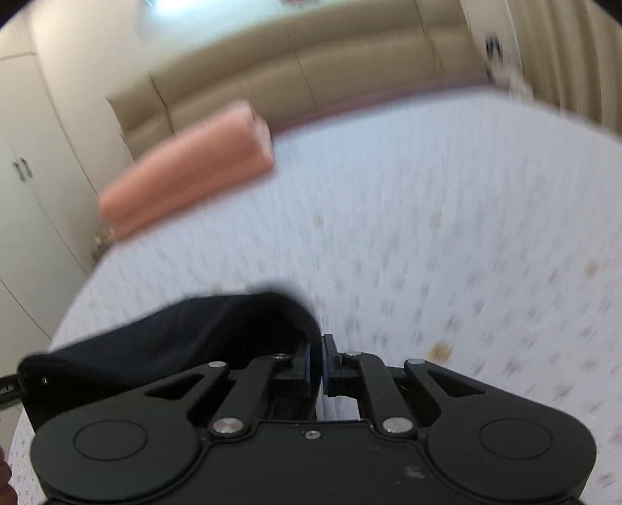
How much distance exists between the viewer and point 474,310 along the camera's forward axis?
24.9cm

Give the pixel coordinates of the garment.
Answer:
(186, 333)

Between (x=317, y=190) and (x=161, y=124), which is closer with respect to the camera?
(x=317, y=190)

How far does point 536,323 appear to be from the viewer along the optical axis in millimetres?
208

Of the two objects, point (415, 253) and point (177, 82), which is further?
point (177, 82)

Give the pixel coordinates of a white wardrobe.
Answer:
(27, 171)

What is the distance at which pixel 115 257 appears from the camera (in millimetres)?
737

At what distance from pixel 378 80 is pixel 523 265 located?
119.4 centimetres

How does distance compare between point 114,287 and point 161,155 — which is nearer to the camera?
point 114,287

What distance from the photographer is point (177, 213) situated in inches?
31.16

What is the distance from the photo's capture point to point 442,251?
32.5cm

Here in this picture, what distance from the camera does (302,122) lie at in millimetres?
1169

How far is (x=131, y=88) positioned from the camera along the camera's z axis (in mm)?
1020

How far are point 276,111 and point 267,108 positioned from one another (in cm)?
4.4

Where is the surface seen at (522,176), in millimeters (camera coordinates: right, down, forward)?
(363, -167, 389)

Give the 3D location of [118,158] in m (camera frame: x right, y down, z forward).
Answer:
(-1.217, -0.711, 1.407)

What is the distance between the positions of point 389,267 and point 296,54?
1.207 m

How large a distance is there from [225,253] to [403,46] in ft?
4.195

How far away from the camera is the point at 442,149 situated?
55.8 cm
